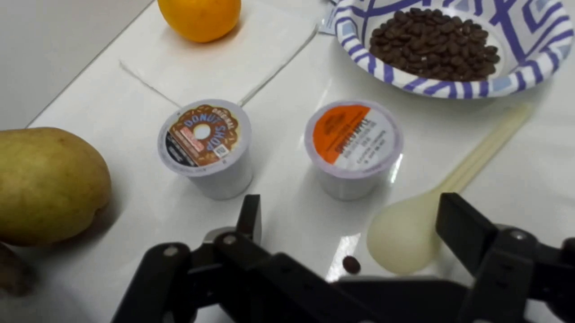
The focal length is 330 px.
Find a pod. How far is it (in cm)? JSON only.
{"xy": [204, 138], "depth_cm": 18.3}
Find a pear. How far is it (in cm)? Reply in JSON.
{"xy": [55, 174], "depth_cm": 17.3}
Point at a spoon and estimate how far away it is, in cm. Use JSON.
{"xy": [404, 241], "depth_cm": 17.8}
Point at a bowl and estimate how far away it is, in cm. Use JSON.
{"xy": [528, 25], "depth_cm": 23.7}
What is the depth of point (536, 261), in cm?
10.9
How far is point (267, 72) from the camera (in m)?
0.265
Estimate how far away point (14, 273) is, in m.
0.188
